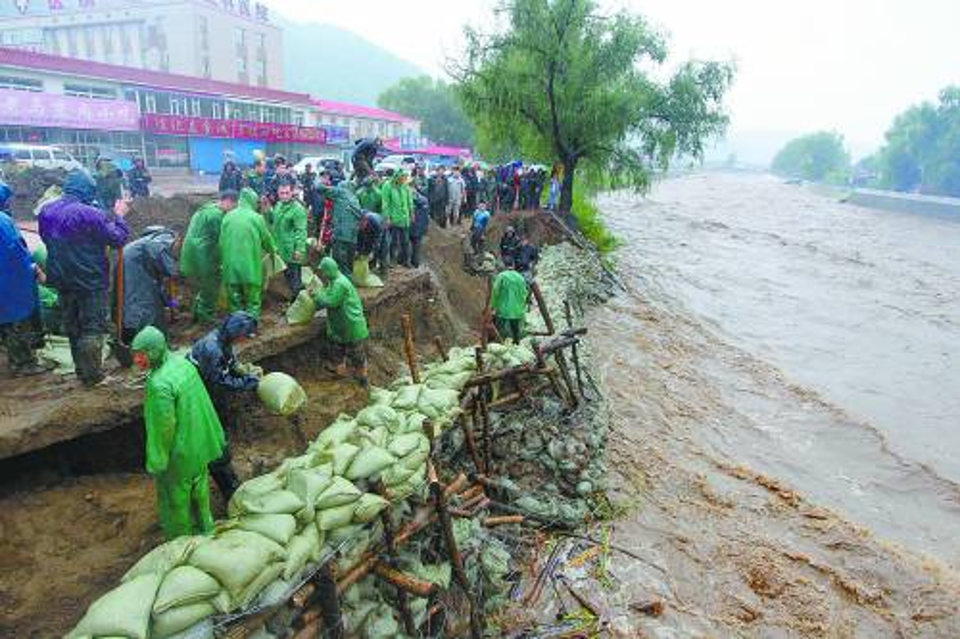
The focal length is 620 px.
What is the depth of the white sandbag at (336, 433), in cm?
475.0
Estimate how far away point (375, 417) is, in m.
5.094
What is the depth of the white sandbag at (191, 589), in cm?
304.7
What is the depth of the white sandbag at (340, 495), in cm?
385.7
